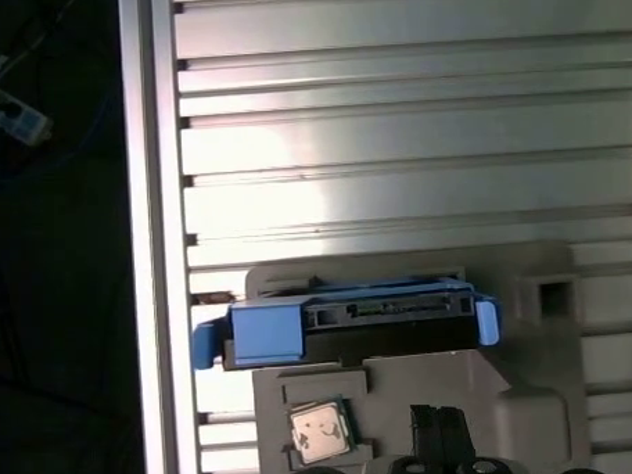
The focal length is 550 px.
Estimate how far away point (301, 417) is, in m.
0.34
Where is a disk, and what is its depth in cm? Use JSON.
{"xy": [349, 322], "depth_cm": 21.4}
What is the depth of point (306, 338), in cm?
21.3
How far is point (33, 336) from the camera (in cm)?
115.4
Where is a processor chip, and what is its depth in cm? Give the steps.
Position in the image: (320, 430)
Edges: (292, 439), (347, 424)
Apparent size = √((347 − 292)² + (439 − 424)²) = 57 px
Actual size ≈ 3.6 cm
Depth = focal length × actual size ÷ apparent size = 550 × 3.6 ÷ 57 = 34.7 cm
